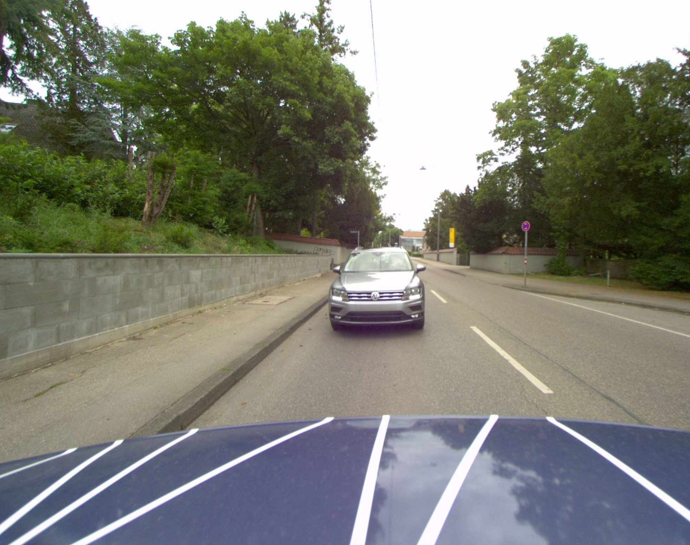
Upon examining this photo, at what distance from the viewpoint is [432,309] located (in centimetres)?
872

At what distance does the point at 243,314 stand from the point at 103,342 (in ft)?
10.3

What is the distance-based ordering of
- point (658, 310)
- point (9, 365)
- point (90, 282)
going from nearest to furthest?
point (9, 365) → point (90, 282) → point (658, 310)

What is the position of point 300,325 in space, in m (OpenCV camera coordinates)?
(-0.88, 1.11, 7.11)

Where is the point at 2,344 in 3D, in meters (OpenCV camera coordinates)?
(-3.41, 0.71, 3.80)

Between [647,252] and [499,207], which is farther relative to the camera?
[499,207]

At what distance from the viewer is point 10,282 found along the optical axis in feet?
12.5

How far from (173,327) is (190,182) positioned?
22.3 feet

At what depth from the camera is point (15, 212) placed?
20.1ft

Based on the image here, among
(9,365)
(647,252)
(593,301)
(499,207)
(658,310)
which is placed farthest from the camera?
(499,207)

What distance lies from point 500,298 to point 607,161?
23.6ft

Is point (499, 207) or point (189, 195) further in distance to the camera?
point (499, 207)

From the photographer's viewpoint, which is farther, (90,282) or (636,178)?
(636,178)

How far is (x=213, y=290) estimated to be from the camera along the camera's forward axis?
7.70m

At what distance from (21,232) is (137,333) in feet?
9.28

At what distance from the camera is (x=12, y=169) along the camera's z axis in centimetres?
712

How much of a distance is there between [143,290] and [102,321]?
0.82 m

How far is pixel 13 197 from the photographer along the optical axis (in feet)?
23.7

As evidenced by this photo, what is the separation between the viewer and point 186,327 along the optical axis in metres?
6.58

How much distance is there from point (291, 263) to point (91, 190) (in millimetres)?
6390

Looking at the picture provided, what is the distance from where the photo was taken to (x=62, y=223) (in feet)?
24.7

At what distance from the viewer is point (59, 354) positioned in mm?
4370

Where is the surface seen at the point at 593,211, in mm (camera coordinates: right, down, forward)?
(11403, -2785, 13060)
